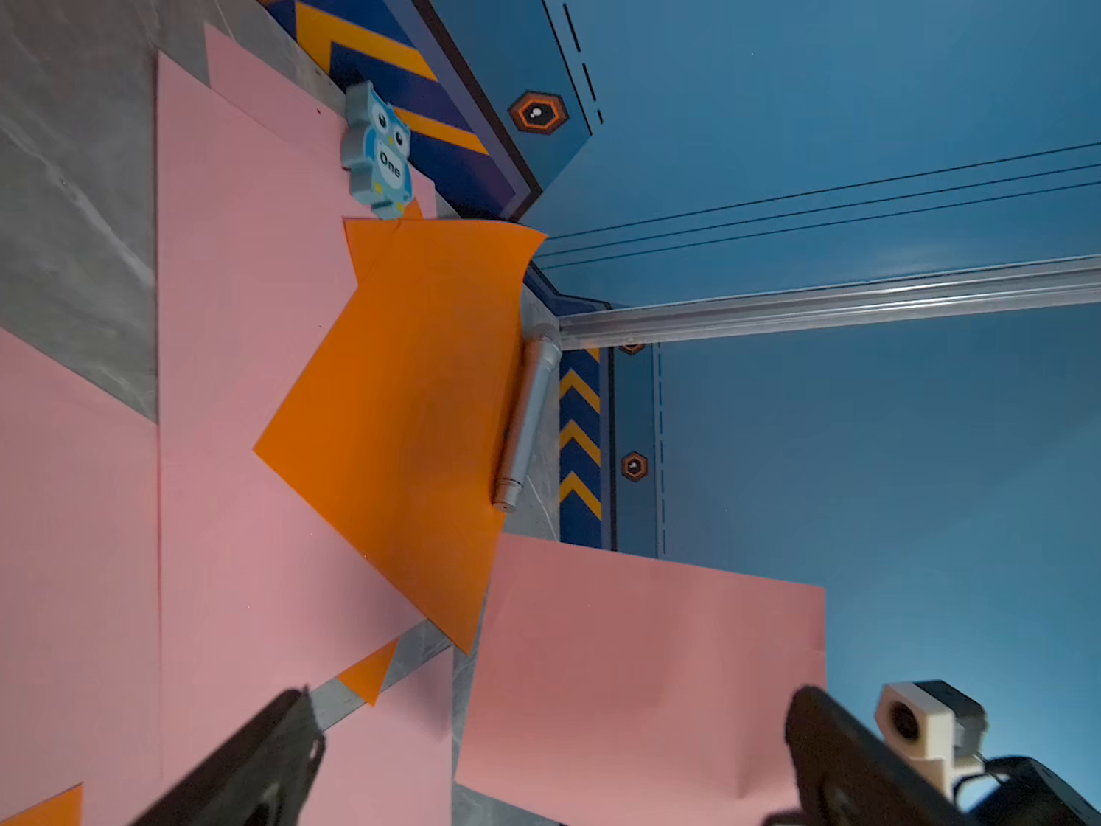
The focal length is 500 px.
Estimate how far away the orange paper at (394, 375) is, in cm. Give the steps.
Real size ≈ 25.3 cm
Opposite edges: (368, 560), (416, 220)
Size in the image = sqrt((416 - 368)^2 + (560 - 220)^2) = 343 px
Depth = focal length * real size / size in the image = 500 * 25.3 / 343 = 36.9 cm
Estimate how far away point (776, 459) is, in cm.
74.0
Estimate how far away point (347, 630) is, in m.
0.319
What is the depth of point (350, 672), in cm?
32.0
